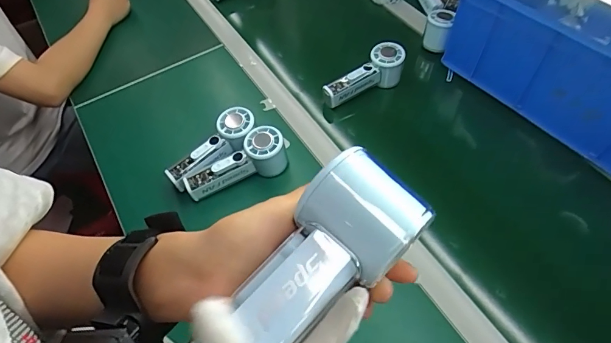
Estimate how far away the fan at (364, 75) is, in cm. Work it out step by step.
Opposite edges: (329, 108), (404, 49)
Physical size ≈ 17.0 cm
Apparent size = √((404 - 329)² + (108 - 49)²) = 95 px
Focal length ≈ 390 px
Distance from the camera = focal length × physical size / apparent size = 390 × 17.0 / 95 = 69.8 cm
